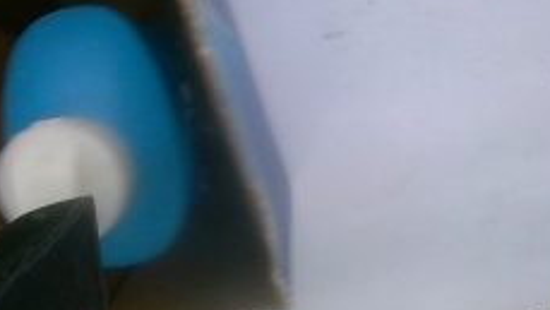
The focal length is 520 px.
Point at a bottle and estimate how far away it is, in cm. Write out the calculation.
Position in the image: (97, 102)
Opposite edges: (4, 125), (185, 146)
Size in pixels = √((185 − 4)² + (146 − 125)²) = 182 px
Actual size ≈ 5.7 cm
Depth = focal length × actual size / size in pixels = 520 × 5.7 / 182 = 16.3 cm
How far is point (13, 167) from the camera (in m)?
0.130
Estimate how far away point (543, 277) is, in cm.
37.4
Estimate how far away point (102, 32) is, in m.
0.163
